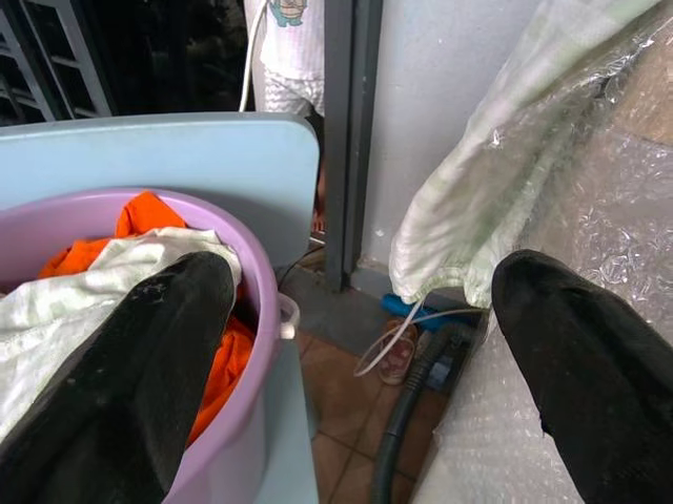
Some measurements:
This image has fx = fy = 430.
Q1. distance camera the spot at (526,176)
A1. Roughly 21.7 cm

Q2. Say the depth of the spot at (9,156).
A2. Roughly 38.6 cm

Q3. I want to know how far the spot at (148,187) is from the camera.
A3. Roughly 42.7 cm

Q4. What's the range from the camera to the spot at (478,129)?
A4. Roughly 20.5 cm

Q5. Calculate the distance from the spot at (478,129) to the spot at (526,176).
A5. Roughly 3.7 cm

